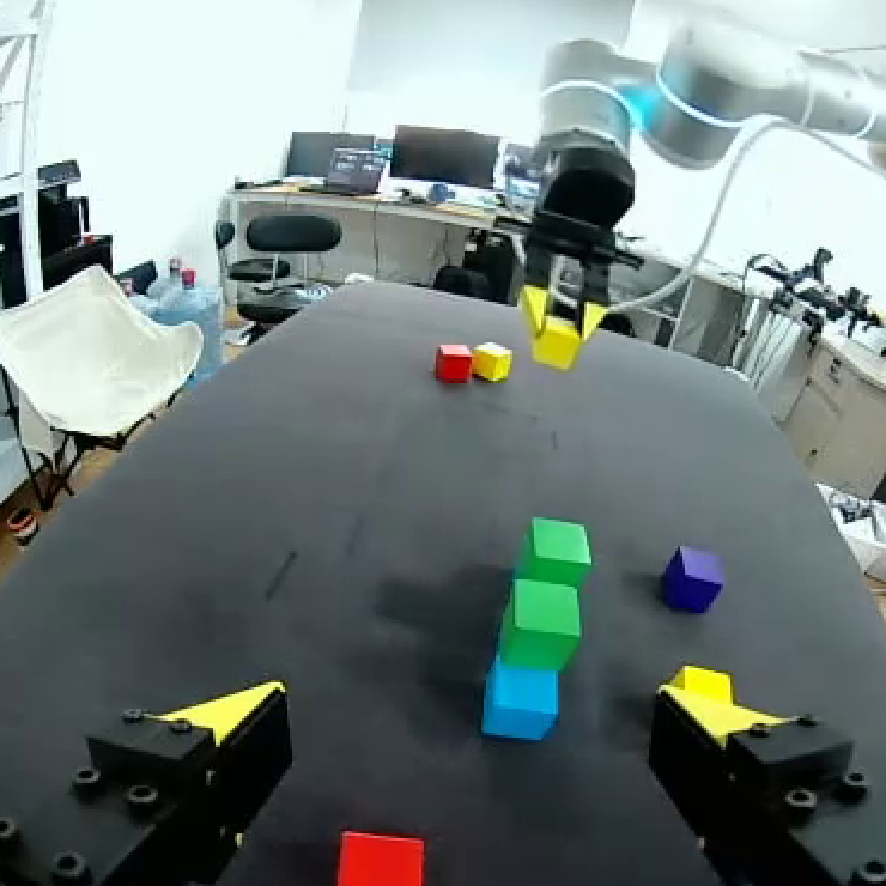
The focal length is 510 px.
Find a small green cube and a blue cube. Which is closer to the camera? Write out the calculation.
Small green cube: at (554, 556), depth ~ 25.4 cm
Blue cube: at (523, 695), depth ~ 22.0 cm
Comparison: 22.0 < 25.4
Answer: blue cube
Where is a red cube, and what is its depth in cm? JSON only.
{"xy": [379, 868], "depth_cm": 14.9}
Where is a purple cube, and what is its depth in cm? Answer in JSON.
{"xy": [693, 580], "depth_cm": 30.6}
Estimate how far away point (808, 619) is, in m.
0.334
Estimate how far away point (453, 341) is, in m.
0.616
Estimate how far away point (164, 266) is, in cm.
195.9
